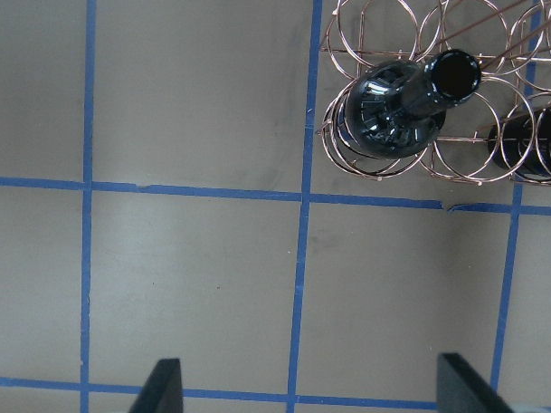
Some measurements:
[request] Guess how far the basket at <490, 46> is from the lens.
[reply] Roughly 0.452m.
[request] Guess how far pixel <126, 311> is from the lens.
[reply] Roughly 0.485m.
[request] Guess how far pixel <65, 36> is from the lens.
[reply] Roughly 0.454m.
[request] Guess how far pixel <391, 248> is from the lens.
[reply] Roughly 0.475m.
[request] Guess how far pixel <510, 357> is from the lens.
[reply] Roughly 0.487m.
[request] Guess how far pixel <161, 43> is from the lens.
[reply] Roughly 0.454m.
